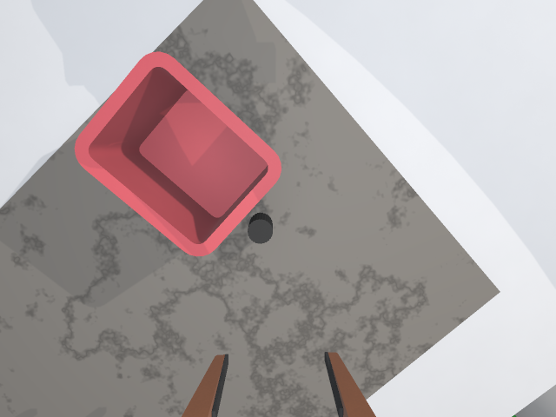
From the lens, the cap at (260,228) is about 0.246 m away.
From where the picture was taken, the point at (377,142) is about 0.264 m away.
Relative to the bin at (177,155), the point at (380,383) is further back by 0.043 m.
